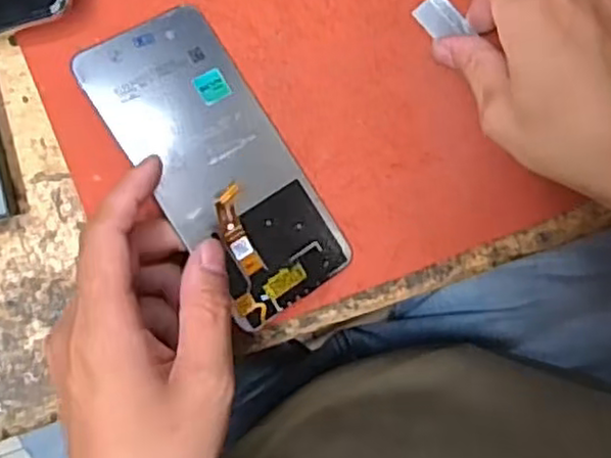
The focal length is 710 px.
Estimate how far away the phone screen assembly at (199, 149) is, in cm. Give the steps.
Opposite edges: (127, 31), (304, 299)
Actual size: about 15.8 cm
Size in the image = sqrt((304 - 127)^2 + (299 - 31)^2) = 321 px
Depth = focal length * actual size / size in the image = 710 * 15.8 / 321 = 34.9 cm
